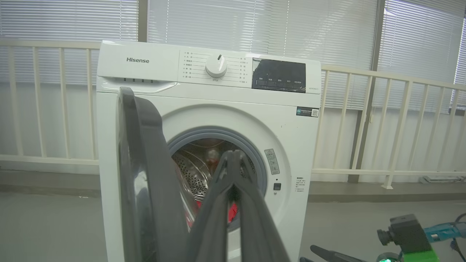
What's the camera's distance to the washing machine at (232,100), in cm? 45
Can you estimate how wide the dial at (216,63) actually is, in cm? 5
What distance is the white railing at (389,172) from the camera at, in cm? 127
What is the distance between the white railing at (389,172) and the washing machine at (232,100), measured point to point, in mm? 1475
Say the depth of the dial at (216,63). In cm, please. 43
